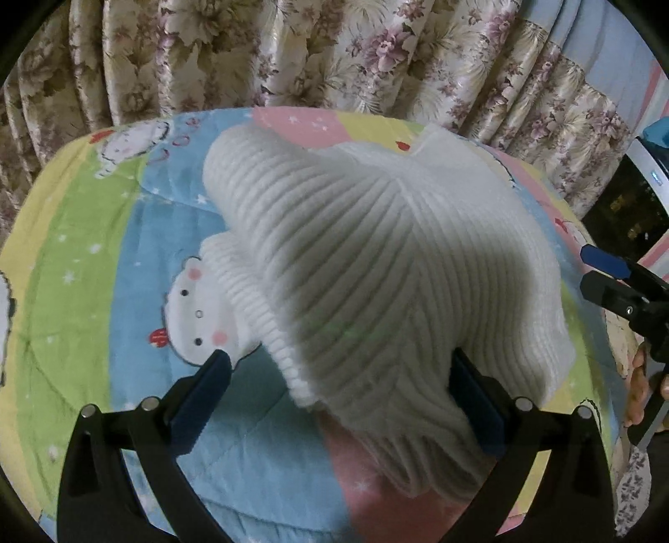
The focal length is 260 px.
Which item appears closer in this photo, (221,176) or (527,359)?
(221,176)

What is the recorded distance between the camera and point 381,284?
3.21 inches

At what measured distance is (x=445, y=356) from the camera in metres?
0.09

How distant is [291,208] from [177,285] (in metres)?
0.10

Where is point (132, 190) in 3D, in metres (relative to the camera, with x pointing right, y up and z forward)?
(-0.176, 0.073, 0.164)

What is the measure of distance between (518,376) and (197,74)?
59.5 cm

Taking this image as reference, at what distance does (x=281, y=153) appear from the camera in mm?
83

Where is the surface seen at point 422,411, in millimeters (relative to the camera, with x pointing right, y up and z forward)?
(32, -49, 79)

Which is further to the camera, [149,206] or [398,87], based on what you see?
[398,87]

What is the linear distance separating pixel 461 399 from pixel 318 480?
79mm

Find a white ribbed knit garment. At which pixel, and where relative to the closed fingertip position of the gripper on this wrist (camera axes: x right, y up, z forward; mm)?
(376, 267), offset (14, 37, -49)

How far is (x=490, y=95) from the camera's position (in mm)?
483

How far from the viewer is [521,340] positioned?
11.0 cm

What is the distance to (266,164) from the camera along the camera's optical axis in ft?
0.26

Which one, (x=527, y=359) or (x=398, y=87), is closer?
(x=527, y=359)

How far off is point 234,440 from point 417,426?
3.34 inches

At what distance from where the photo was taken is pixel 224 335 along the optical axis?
0.13m

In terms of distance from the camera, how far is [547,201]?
0.38m

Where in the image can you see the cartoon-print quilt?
[104,234]
